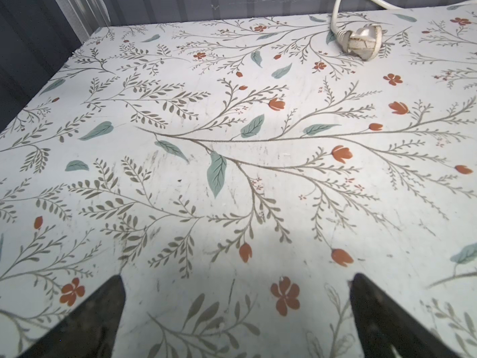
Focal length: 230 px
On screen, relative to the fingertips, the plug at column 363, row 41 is higher.
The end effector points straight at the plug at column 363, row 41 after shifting 12.7 cm right and 8.3 cm up.
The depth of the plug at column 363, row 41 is 22.4 cm.
